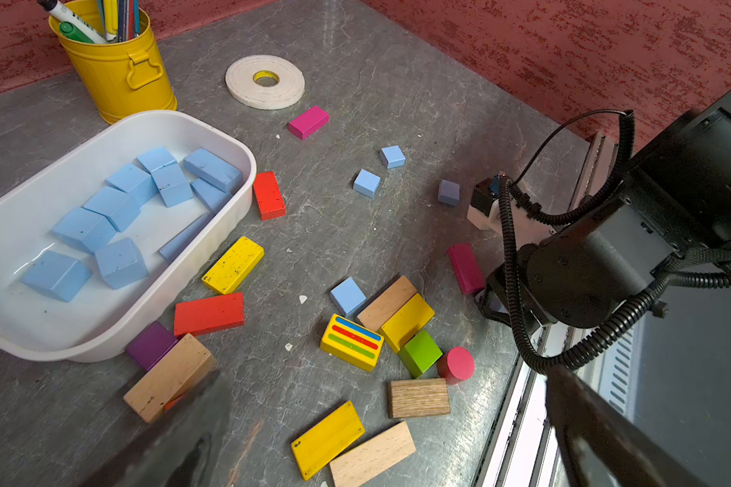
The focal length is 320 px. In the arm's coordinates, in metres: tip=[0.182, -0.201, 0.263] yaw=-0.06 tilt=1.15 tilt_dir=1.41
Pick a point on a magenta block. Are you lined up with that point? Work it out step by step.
Magenta block: at (465, 267)
Going straight down, the gripper lands at: (330, 441)
Error right in the picture ≈ 0.153 m
Error up in the picture ≈ 0.171 m
Picture right, in the arm's axes = (cos(yaw), sin(yaw)) = (cos(-0.06), sin(-0.06)) = (0.998, -0.060)
Picture up, in the arm's axes = (-sin(yaw), cos(yaw)) = (0.060, 0.998)
Move = error right · picture right + error up · picture up = 0.153 · (0.998, -0.060) + 0.171 · (0.060, 0.998) = (0.163, 0.161) m
New position = tip + move = (0.182, -0.201) + (0.163, 0.161) = (0.345, -0.040) m
Distance to move = √(0.163² + 0.161²) = 0.229 m
Lined up (within 0.02 m)? 0.229 ≥ 0.02, so no
